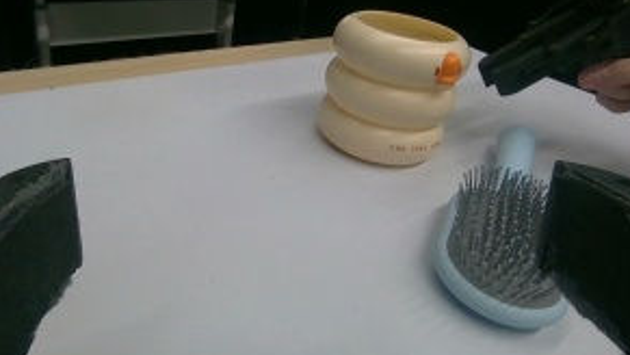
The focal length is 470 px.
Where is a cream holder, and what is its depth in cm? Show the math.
Location: (399, 66)
Opposite edges: (327, 67), (450, 108)
Span in the image = sqrt((450 - 327)**2 + (108 - 67)**2) = 130 px
Physical span ~ 9.6 cm
Depth = focal length * physical span / span in the image = 470 * 9.6 / 130 = 34.7 cm
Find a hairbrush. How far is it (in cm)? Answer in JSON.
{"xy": [490, 273], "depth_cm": 23.9}
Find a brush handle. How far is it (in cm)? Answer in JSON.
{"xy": [516, 146], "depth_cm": 37.4}
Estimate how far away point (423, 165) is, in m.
0.379
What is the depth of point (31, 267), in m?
0.072
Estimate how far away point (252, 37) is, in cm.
240.4
